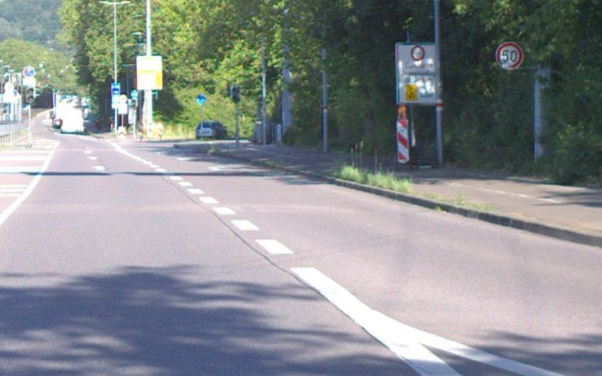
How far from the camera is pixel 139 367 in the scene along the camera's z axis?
634 inches

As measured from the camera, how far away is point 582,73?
193 feet

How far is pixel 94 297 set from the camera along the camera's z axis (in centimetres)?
2197

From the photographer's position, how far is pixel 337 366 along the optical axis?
16.2m

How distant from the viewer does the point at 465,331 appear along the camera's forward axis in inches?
753

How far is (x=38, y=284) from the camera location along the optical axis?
23610 millimetres

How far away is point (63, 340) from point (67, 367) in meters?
1.90

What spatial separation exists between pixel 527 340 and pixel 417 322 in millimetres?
1634

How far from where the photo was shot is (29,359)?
54.7 ft

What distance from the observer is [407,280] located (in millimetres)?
24635

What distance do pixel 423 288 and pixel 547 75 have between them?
38.9 metres

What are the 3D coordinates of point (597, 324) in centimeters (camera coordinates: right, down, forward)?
(222, 102, 1997)

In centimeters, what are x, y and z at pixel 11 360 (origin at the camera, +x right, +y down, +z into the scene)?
(-182, 108, 1659)

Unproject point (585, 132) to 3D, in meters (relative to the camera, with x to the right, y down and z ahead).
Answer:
(5.72, -1.10, 53.67)

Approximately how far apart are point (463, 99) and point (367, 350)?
5146cm

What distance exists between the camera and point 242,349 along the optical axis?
1740 cm
